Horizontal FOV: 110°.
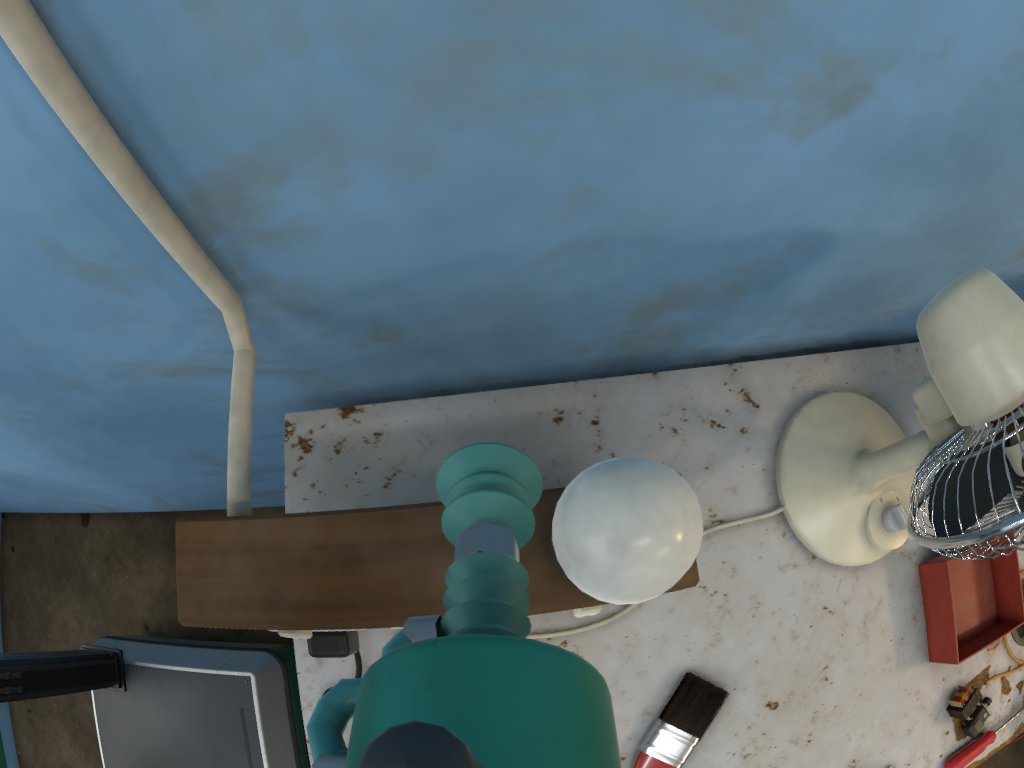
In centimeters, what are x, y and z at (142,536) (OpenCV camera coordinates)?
(-103.5, 42.7, 120.0)

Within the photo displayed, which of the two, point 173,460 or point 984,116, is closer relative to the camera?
point 984,116

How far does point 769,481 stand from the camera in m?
0.537

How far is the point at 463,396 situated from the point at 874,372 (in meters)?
0.527

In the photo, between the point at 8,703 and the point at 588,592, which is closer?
the point at 588,592

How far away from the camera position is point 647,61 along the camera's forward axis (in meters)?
0.222

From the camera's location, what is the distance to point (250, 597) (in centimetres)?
27.1

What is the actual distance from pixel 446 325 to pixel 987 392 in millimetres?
445

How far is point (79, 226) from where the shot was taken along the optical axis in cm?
25.3

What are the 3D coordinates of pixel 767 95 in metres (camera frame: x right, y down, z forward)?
(0.142, -0.160, 0.242)

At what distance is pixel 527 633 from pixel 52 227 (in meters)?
0.371

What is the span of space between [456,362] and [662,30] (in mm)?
388

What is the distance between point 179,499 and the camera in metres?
1.083

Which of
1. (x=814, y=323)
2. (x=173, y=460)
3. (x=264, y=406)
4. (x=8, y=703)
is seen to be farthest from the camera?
(x=8, y=703)

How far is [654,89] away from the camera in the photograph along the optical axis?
0.240m

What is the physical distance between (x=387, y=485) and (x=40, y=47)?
0.482 metres

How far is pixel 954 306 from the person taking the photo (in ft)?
0.957

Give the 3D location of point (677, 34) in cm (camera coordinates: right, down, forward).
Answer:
(7.8, -16.5, 20.6)

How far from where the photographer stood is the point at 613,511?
178 mm

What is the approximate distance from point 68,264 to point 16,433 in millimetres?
545

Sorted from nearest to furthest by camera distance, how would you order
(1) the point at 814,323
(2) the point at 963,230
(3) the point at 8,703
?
(2) the point at 963,230 → (1) the point at 814,323 → (3) the point at 8,703

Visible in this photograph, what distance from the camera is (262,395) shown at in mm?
557

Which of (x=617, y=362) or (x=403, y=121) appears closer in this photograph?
(x=403, y=121)
